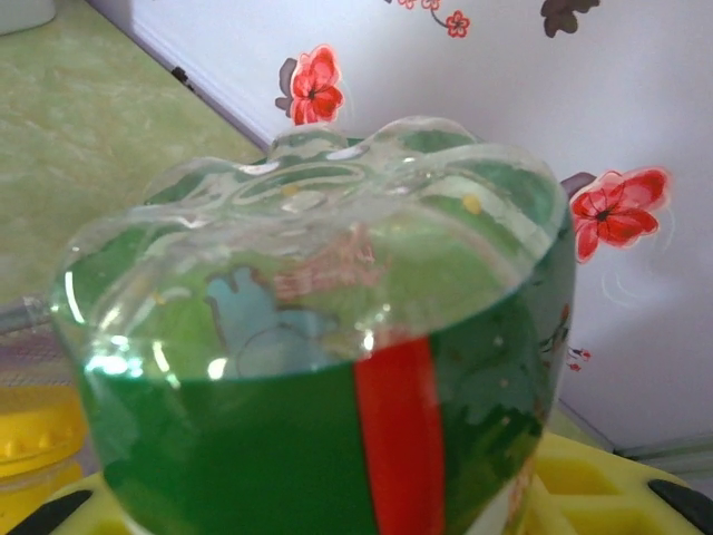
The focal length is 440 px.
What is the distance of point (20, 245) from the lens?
0.415 meters

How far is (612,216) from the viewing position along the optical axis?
1.287 ft

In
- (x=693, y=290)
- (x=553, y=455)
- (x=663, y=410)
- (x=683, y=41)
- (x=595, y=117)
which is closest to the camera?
(x=553, y=455)

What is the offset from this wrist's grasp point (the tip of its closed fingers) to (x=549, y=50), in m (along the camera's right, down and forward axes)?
(0.150, -0.210, 0.251)

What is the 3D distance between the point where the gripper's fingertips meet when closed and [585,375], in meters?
0.513

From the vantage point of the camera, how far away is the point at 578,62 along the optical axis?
0.338 meters

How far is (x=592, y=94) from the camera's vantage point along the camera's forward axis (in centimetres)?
34.5

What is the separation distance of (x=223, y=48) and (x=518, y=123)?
14.64 inches

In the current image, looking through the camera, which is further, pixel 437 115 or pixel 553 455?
pixel 437 115

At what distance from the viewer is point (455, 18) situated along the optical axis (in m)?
0.368

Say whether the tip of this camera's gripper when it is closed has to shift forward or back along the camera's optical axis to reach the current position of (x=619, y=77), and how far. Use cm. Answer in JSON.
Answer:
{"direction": "forward", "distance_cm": 23.5}

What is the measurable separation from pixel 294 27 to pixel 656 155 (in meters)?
0.369

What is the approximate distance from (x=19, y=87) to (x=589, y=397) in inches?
30.59

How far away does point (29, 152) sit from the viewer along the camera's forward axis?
0.464 m

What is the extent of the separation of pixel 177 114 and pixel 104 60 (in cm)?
12.1

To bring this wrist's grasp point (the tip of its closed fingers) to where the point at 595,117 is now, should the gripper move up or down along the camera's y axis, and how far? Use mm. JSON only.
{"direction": "up", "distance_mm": 160}

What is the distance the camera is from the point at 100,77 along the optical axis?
54.6 cm

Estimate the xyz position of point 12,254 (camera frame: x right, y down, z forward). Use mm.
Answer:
(-330, -13, 408)

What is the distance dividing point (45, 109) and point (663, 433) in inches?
32.05

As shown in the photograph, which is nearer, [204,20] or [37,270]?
[37,270]

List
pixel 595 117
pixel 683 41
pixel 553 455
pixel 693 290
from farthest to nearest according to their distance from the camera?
1. pixel 693 290
2. pixel 595 117
3. pixel 683 41
4. pixel 553 455

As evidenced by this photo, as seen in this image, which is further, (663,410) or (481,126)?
(663,410)

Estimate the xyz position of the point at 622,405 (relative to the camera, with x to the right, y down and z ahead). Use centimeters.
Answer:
(31.5, 16.4, 51.4)

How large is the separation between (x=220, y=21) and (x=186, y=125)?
131mm

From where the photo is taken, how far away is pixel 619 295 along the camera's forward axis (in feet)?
1.423

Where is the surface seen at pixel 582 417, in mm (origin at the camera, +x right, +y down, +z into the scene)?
(289, 193, 558)

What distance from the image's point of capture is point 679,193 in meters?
0.351
